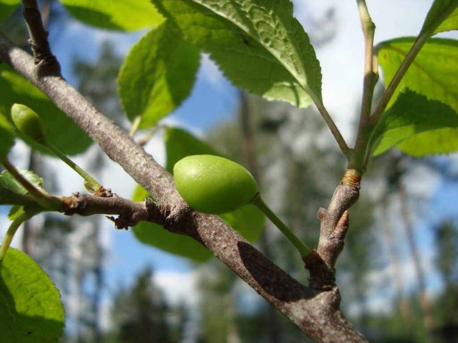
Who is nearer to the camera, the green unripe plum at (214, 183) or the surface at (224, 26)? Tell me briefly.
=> The green unripe plum at (214, 183), I think.
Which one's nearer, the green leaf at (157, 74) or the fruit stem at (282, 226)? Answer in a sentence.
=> That would be the fruit stem.
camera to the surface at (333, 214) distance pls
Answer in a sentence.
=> It's about 11.1 centimetres away.
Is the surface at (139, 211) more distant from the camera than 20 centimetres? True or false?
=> False
